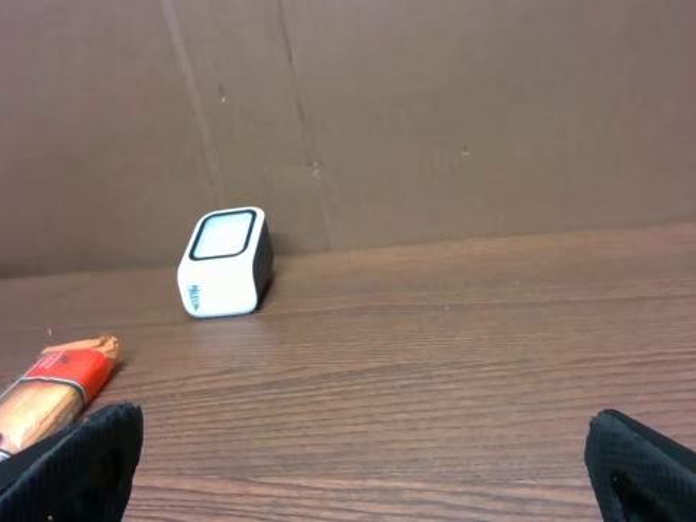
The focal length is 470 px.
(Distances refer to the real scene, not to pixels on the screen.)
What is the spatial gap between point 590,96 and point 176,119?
518 millimetres

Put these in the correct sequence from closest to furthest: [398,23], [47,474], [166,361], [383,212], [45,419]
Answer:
1. [47,474]
2. [45,419]
3. [166,361]
4. [398,23]
5. [383,212]

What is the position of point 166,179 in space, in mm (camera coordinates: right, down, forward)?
(-258, -117, 677)

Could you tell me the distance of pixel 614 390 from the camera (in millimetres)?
336

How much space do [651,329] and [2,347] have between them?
699 mm

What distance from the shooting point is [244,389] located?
1.365ft

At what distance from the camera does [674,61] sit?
0.49 metres

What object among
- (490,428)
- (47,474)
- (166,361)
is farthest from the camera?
(166,361)

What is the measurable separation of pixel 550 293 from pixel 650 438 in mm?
421

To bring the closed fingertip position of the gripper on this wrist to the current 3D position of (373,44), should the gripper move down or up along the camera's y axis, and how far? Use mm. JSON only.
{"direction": "up", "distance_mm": 287}

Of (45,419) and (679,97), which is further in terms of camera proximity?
(679,97)

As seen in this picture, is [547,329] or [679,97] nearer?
[547,329]

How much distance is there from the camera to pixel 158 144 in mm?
655

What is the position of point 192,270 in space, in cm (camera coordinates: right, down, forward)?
(-17.4, 1.0, 53.4)

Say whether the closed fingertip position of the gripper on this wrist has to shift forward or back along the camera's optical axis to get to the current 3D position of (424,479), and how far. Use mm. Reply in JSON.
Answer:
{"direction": "forward", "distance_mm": 203}

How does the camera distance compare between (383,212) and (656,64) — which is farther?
(383,212)

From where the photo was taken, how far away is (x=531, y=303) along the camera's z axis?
17.97 inches

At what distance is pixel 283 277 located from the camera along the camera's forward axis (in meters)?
0.61

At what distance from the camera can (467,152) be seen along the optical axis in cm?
57.7

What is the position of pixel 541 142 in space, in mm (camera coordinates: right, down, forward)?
(233, -142, 555)

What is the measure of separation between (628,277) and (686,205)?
173 mm

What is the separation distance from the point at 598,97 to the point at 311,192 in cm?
36.7

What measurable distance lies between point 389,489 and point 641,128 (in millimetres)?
488

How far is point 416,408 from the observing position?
357 millimetres

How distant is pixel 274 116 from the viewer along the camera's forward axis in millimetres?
606

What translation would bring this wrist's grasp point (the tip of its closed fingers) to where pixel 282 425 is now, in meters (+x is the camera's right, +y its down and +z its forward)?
(-0.054, 0.093, 0.271)

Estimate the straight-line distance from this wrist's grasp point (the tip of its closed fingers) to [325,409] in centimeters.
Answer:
29.2
